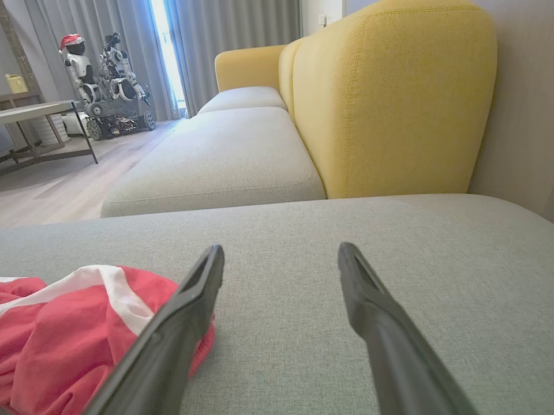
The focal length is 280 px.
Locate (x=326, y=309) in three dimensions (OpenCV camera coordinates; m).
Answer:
(0.048, 0.099, 0.268)

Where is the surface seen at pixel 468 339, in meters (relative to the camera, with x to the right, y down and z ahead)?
(0.164, 0.112, 0.230)

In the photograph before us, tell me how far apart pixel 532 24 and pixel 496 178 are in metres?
0.269

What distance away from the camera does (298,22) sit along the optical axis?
336.4cm

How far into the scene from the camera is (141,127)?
10.536 feet

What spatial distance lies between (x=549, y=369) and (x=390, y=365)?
245mm

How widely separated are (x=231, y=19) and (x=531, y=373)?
12.873 ft

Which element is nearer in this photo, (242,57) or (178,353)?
(178,353)

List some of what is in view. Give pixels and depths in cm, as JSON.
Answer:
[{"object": "curtains", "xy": [229, 34], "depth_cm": 339.9}]

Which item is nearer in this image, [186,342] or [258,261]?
[186,342]

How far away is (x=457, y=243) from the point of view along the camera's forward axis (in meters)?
0.351

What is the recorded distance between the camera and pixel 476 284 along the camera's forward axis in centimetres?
28.4

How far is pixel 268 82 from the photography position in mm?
2771

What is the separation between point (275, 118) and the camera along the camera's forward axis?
1267 millimetres

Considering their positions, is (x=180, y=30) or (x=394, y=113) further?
(x=180, y=30)

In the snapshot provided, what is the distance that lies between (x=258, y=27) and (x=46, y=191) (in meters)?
2.818

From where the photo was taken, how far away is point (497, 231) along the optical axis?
37.3 cm

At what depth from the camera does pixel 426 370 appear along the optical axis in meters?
0.059
